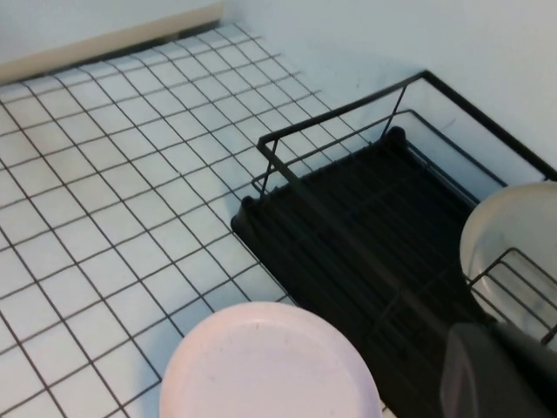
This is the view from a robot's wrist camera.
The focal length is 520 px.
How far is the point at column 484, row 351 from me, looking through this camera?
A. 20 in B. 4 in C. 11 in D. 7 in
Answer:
B.
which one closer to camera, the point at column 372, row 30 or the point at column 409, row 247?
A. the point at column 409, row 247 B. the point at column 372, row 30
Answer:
A.
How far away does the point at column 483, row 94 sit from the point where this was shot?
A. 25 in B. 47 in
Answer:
A.
